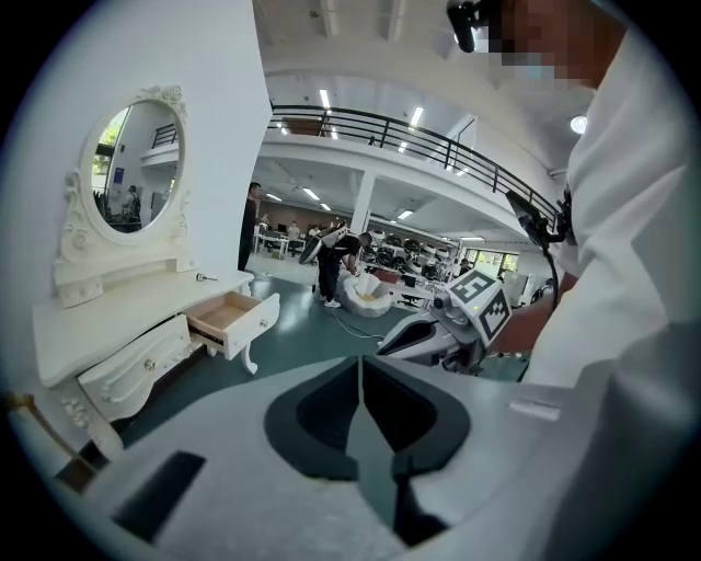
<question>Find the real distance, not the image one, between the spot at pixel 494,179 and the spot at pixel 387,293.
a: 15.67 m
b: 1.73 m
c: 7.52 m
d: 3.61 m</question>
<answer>d</answer>
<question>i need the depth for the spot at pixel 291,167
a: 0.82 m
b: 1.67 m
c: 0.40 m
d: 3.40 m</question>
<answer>d</answer>
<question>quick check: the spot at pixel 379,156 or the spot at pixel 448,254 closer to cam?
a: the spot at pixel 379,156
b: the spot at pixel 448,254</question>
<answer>a</answer>
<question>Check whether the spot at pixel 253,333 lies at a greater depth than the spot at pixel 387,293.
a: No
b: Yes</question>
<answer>a</answer>
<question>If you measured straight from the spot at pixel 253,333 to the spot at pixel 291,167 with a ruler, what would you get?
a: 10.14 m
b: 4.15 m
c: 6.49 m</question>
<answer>b</answer>
